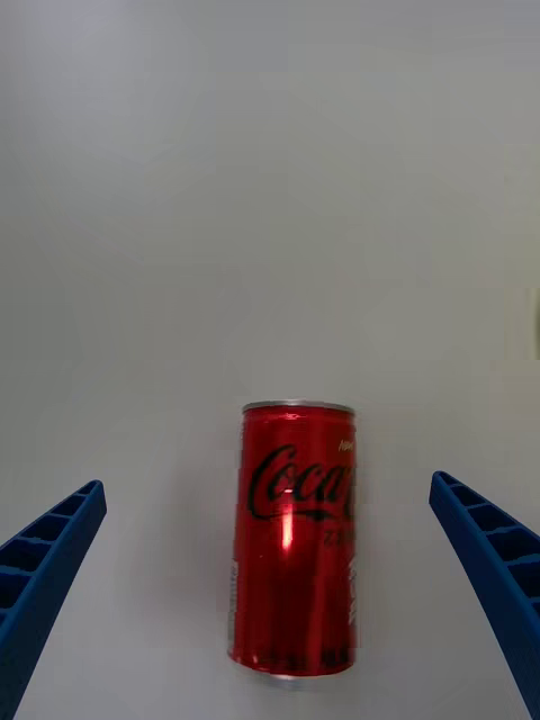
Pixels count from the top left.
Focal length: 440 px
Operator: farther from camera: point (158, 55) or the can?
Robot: Point (158, 55).
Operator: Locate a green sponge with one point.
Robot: I don't see a green sponge.
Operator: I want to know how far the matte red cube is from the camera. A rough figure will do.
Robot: The camera can't see the matte red cube from here.
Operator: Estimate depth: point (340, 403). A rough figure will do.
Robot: ~24cm.
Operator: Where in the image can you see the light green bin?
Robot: This photo doesn't show any light green bin.
